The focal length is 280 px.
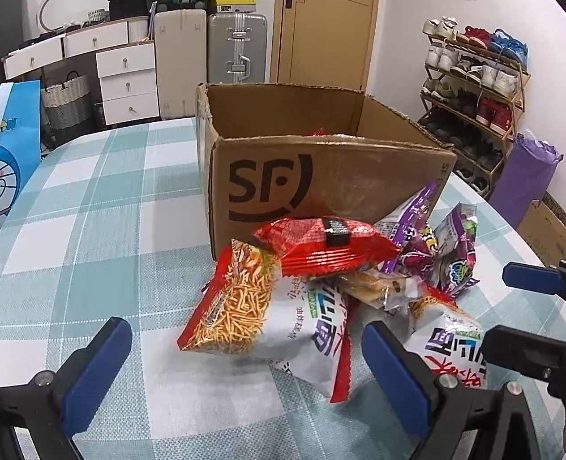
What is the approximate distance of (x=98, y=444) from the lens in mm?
130

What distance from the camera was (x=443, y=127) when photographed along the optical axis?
2.42 m

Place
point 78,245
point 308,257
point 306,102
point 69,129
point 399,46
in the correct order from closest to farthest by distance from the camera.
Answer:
point 308,257
point 78,245
point 306,102
point 69,129
point 399,46

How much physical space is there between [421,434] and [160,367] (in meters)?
0.22

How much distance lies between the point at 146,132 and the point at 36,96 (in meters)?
0.32

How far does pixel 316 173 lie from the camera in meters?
0.24

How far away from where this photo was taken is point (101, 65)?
1623 mm

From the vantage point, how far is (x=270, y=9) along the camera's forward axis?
232.3cm

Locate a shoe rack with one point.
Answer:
(473,95)

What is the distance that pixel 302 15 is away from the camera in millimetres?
2482

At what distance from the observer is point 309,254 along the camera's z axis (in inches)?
7.41

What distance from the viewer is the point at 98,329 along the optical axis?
0.708 ft

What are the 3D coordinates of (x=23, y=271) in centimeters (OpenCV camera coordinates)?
(-33.1, 4.9, 23.4)

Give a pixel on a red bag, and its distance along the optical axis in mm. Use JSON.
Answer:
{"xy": [321, 247], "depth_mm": 192}

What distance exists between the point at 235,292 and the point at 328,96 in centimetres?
36.7

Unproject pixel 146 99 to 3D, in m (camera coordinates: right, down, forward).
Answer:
(-1.149, -1.170, 2.011)

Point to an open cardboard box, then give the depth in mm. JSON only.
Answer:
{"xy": [326, 184], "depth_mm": 250}

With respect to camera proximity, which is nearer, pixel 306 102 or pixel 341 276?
pixel 341 276

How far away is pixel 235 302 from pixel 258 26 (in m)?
2.60

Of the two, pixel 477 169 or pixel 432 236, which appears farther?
pixel 477 169
